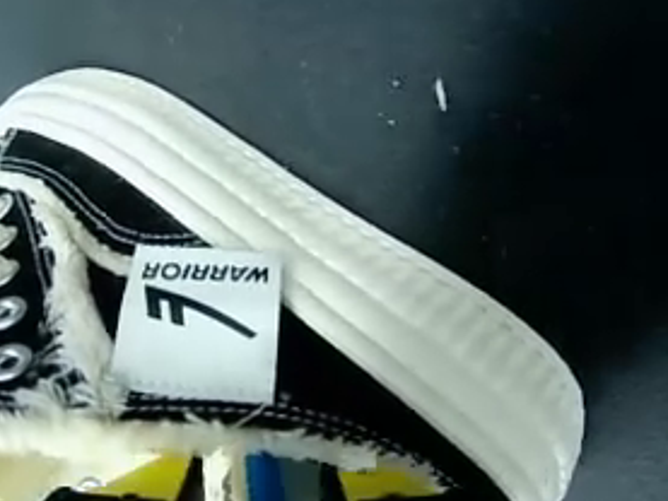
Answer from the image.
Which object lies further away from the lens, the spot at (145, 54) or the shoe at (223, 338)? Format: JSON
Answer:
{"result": "spot at (145, 54)"}
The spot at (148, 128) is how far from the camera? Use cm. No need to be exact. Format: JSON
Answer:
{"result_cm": 14}
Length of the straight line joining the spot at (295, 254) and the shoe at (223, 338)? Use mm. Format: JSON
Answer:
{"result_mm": 27}
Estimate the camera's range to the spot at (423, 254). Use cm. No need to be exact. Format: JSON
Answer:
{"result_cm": 13}
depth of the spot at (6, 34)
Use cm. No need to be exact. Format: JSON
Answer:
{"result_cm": 21}
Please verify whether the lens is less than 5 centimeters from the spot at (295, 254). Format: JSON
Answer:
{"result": false}
